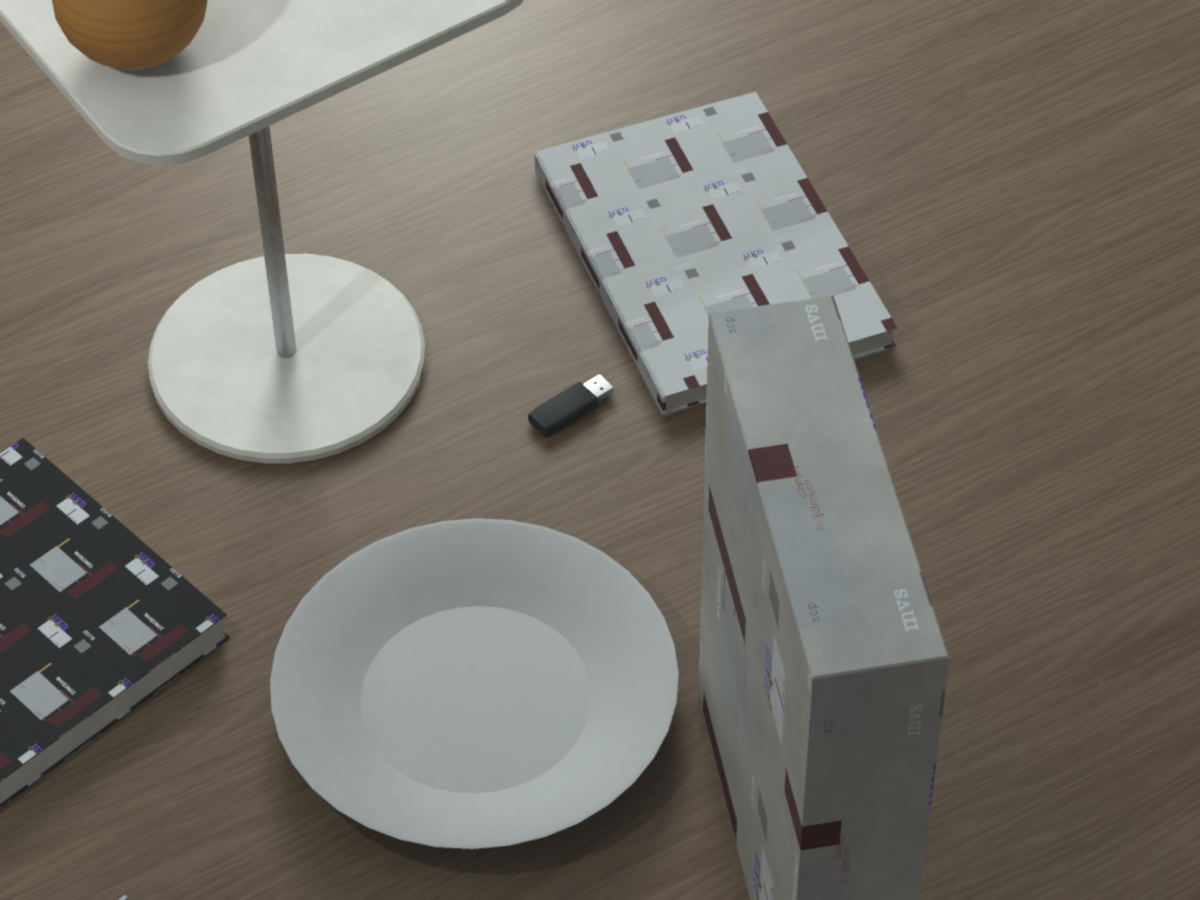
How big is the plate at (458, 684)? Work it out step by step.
Real size ≈ 19.7 cm
Opposite edges: (271, 701), (676, 665)
Size in the image = √((676 - 271)² + (701 - 665)²) = 407 px
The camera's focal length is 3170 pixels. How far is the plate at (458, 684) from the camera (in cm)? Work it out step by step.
Depth = focal length × real size / size in the image = 3170 × 19.7 / 407 = 153.4 cm
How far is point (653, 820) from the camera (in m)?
1.51
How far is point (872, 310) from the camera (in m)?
1.71
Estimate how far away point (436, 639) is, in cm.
157.8
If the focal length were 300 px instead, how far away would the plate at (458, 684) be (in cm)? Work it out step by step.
Depth = focal length × real size / size in the image = 300 × 19.7 / 407 = 14.5 cm
